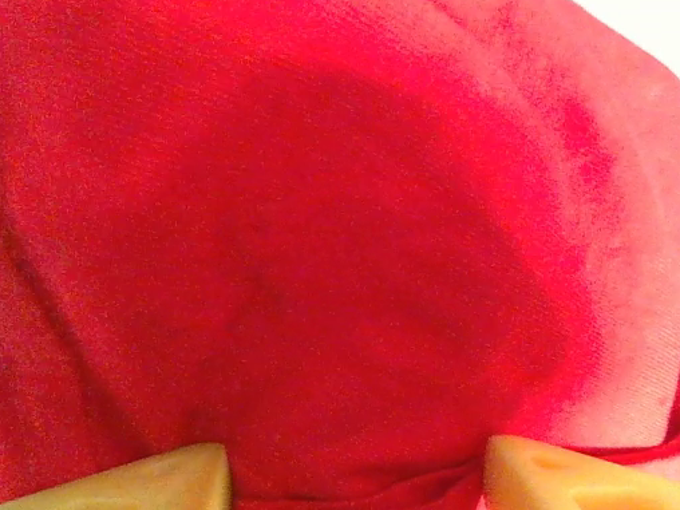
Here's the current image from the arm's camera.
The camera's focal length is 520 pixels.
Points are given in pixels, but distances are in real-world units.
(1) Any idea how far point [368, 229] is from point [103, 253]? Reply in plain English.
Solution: Just about 4 cm.
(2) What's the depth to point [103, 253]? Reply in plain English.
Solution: Its depth is about 8 cm.
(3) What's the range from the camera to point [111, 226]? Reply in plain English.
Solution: I'd say 8 cm.
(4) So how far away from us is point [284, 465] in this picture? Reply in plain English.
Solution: Estimated at 9 cm.
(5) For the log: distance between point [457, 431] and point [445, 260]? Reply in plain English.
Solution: approx 3 cm
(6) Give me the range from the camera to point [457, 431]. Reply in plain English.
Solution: Its depth is about 9 cm.
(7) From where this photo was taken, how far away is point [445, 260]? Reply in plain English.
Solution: Approximately 9 cm.
